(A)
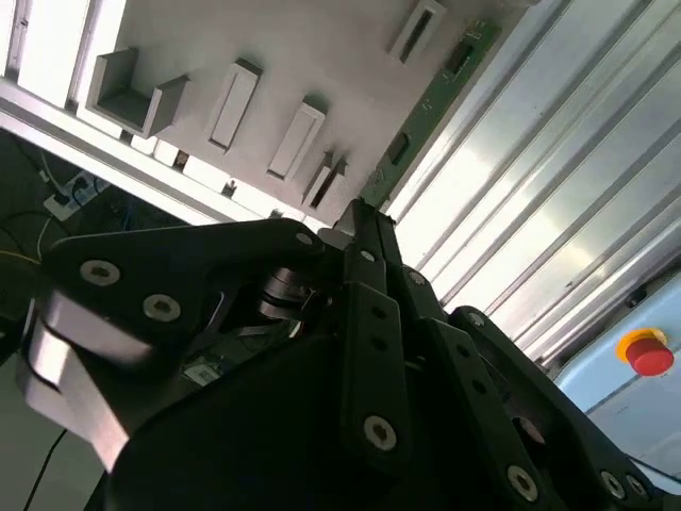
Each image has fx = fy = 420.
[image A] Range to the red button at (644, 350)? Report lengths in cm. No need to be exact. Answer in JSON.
{"value_cm": 32}
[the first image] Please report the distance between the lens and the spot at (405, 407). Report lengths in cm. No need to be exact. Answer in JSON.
{"value_cm": 7}
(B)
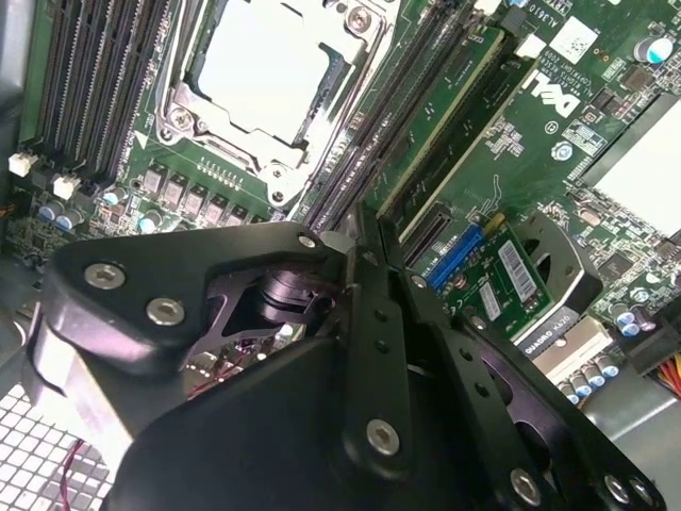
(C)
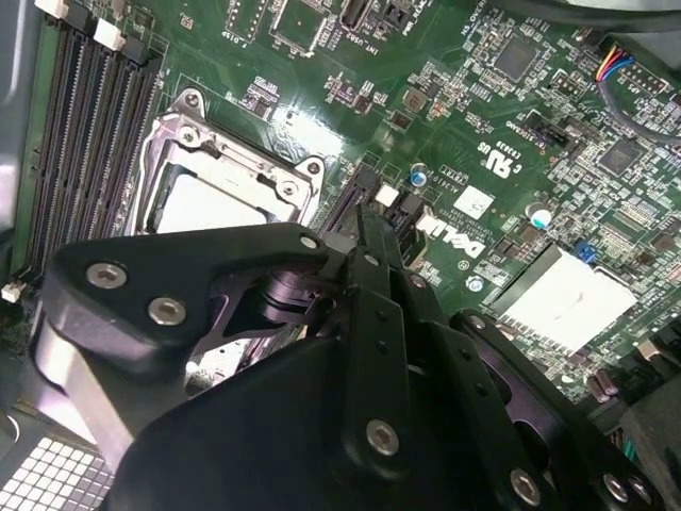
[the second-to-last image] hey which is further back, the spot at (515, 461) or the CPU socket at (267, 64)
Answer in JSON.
{"value": "CPU socket at (267, 64)"}
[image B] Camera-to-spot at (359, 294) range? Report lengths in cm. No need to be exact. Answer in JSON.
{"value_cm": 10}
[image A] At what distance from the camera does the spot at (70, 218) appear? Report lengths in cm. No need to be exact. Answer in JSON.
{"value_cm": 126}
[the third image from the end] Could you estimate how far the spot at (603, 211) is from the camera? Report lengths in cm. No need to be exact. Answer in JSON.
{"value_cm": 31}
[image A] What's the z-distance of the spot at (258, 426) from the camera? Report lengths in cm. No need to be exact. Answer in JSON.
{"value_cm": 7}
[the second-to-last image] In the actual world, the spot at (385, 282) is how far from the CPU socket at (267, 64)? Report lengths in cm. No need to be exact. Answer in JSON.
{"value_cm": 10}
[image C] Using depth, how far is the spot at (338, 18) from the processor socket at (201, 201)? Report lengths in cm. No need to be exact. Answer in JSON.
{"value_cm": 9}
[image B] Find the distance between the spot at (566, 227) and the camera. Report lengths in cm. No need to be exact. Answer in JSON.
{"value_cm": 19}
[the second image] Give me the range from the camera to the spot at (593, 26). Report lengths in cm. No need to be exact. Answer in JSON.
{"value_cm": 15}
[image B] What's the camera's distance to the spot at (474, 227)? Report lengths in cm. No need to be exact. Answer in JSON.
{"value_cm": 19}
